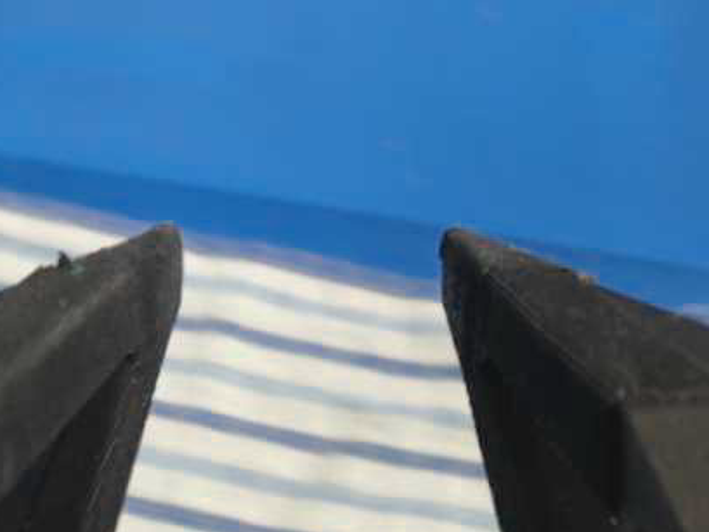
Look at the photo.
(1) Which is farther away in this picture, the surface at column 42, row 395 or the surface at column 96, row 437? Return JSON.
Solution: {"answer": "surface at column 96, row 437"}
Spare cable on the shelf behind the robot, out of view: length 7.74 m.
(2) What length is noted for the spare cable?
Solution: 7.74 m
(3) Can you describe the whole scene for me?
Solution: Two dark, tapered gripper fingers come in from the left and right edges with a gap between them. Behind them is a smooth blue surface across the top and a pale striped surface, possibly cloth, below it. The background looks slightly blurry.
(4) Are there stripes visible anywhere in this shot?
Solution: Yes, there are stripes on the pale surface in the lower part.
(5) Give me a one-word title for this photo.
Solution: Gripper
